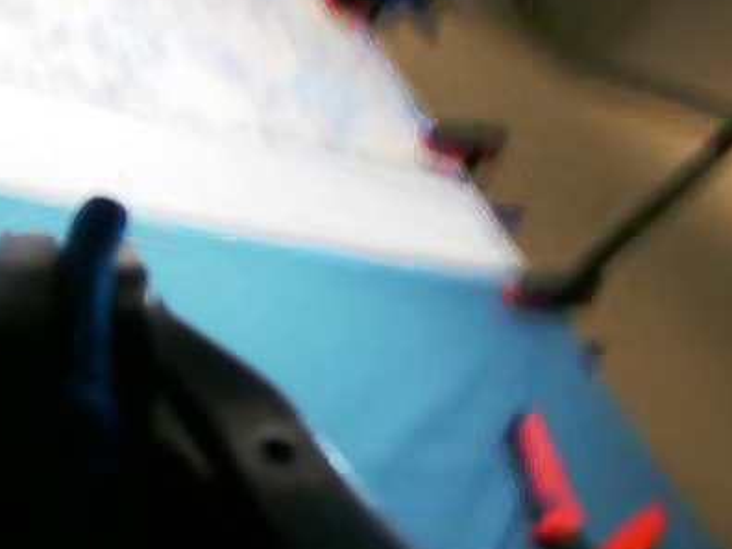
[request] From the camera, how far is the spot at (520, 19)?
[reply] Around 3807 mm
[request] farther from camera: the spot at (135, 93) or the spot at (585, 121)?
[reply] The spot at (585, 121)
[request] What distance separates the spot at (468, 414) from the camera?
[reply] Around 842 mm
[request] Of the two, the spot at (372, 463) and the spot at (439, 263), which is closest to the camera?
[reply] The spot at (372, 463)
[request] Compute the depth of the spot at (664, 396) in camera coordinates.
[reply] Around 2488 mm
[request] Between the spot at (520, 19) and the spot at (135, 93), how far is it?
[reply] Around 3072 mm
